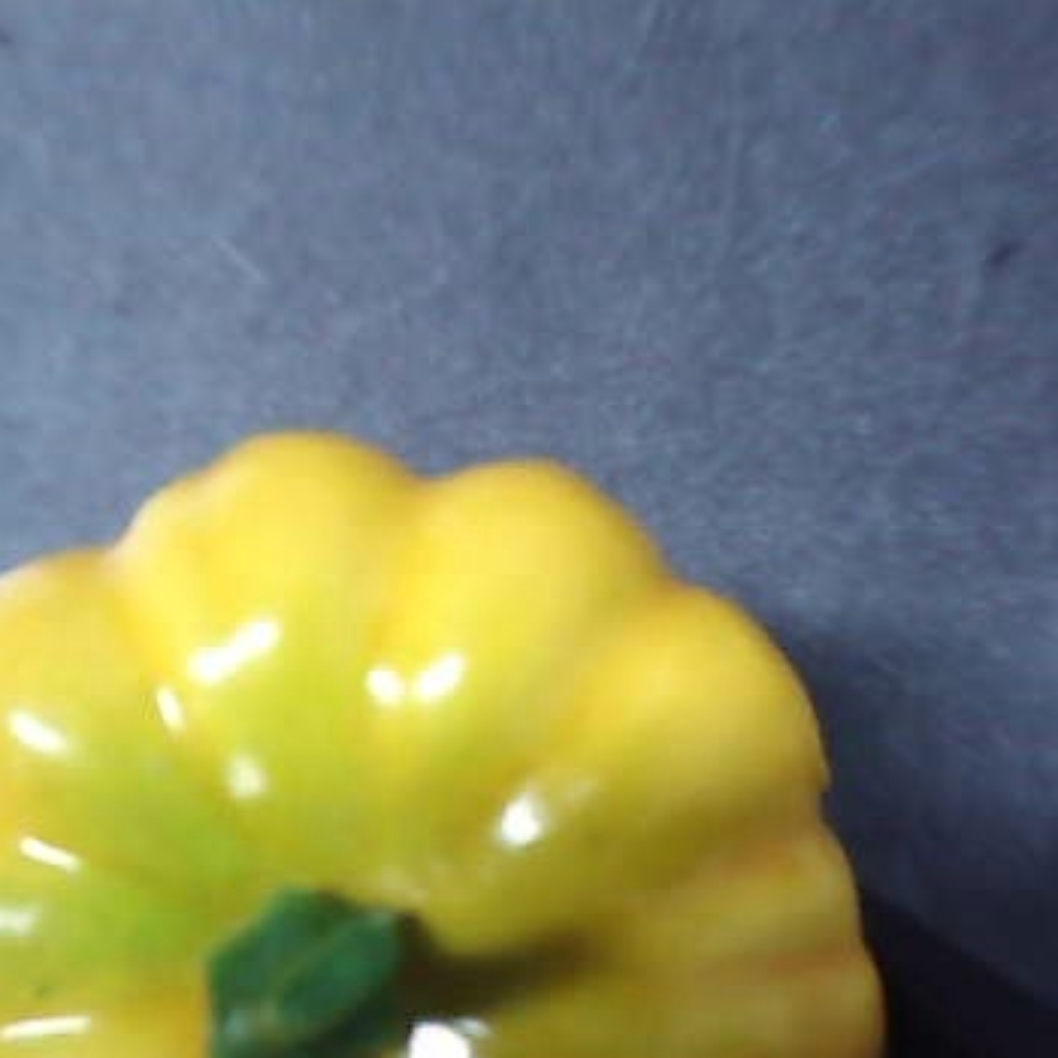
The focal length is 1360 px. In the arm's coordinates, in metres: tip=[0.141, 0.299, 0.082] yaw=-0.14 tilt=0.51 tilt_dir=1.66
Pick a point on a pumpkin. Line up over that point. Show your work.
Pumpkin: pixel (364, 872)
Spot straight below the gripper: (367, 922)
Error right in the picture ≈ 0.004 m
Error up in the picture ≈ 0.007 m
Picture right, in the arm's axes = (cos(yaw), sin(yaw)) = (cos(-0.14), sin(-0.14)) = (0.990, -0.140)
Picture up, in the arm's axes = (-sin(yaw), cos(yaw)) = (0.140, 0.990)
Move = error right × picture right + error up × picture up = 0.004 × (0.990, -0.140) + 0.007 × (0.140, 0.990) = (0.005, 0.006) m
New position = tip + move = (0.141, 0.299) + (0.005, 0.006) = (0.146, 0.305) m
Distance to move = √(0.005² + 0.006²) = 0.008 m
Already lined up (within 0.02 m)? 0.008 < 0.02, so yes
